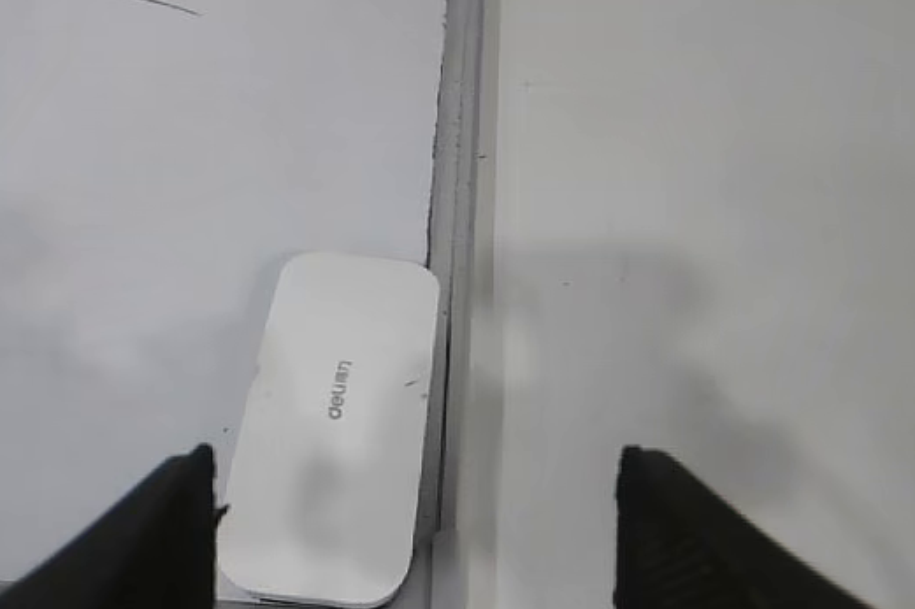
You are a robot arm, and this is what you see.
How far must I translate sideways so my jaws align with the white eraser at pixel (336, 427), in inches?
Left 0.9 in
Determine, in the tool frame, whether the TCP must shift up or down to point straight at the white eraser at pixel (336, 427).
Down
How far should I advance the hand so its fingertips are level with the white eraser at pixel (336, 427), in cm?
14.6 cm
